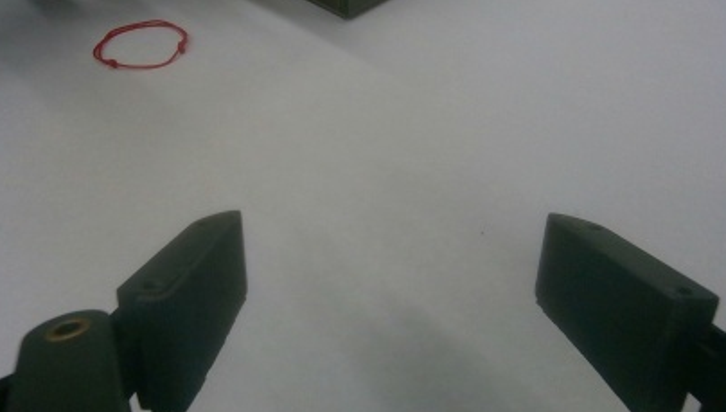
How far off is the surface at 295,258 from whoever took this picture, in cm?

15.2 centimeters

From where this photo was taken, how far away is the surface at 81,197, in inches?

6.6 inches

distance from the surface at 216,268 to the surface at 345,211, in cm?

9.2 centimeters

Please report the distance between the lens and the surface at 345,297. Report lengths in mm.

143 millimeters

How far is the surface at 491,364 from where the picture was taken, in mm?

129 millimeters

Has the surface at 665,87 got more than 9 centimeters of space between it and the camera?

yes

